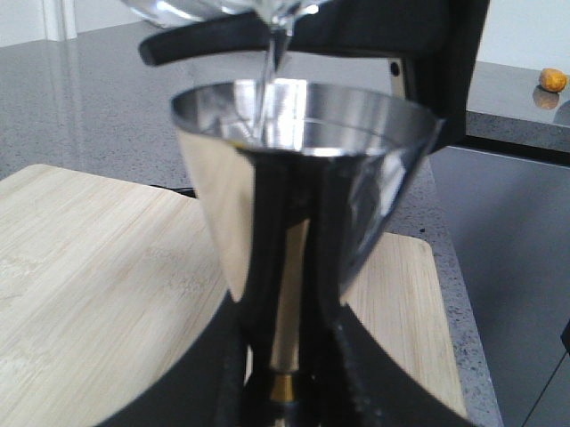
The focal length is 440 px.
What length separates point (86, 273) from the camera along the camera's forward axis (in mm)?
219

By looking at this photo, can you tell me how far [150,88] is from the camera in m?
0.578

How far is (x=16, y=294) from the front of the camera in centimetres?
20.0

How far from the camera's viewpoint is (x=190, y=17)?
0.338 ft

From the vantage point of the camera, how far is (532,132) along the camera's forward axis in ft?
2.199

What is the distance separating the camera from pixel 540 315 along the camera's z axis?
2.547ft

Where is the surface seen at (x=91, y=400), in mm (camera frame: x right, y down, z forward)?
(-70, 74, 159)

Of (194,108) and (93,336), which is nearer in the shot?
(194,108)

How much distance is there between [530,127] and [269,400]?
0.719 metres

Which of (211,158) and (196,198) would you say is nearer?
(211,158)

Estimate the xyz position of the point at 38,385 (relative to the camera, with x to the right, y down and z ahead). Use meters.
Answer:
(-0.090, 0.070, 0.162)

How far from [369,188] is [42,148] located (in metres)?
0.387

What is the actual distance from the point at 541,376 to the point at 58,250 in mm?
884

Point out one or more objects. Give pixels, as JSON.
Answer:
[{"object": "beaker", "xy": [258, 10]}]

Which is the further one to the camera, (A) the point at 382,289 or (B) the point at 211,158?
(A) the point at 382,289

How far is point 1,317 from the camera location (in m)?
0.188

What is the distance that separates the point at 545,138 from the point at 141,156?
23.31 inches

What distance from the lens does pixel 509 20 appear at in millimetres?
1019
